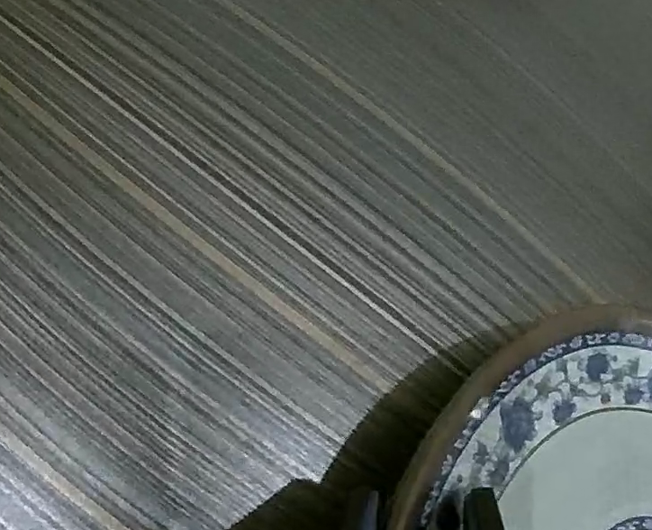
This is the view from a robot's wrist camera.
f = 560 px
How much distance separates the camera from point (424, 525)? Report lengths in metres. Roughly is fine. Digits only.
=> 0.11
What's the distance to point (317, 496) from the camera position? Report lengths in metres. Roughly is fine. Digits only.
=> 0.14
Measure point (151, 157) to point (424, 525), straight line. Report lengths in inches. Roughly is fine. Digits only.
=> 5
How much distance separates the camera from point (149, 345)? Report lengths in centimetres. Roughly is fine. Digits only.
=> 14
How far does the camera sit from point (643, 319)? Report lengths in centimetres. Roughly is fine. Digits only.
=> 15
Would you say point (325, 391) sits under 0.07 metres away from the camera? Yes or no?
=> No.
